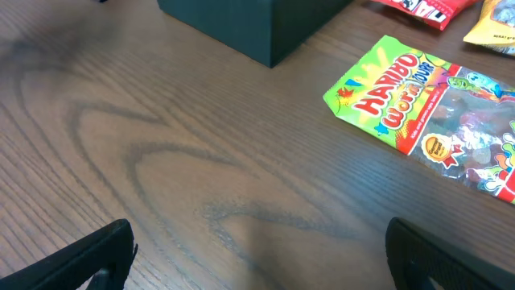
### To bring the red packet at (435, 11) within the gripper's grasp, should the gripper travel toward the camera image's left side?
No.

### Sweeping your eyes across from the right edge, would the gummy packet at (435, 109) be seen after or before the midpoint?
Before.

### If I push the gummy packet at (435, 109) from its right side, will it move toward the centre or away from the centre of the photo?
Toward the centre.

### Reading the image line by line, starting at the top like a page of text, which of the red packet at (435, 11) or the gummy packet at (435, 109) comes earlier?
The red packet.

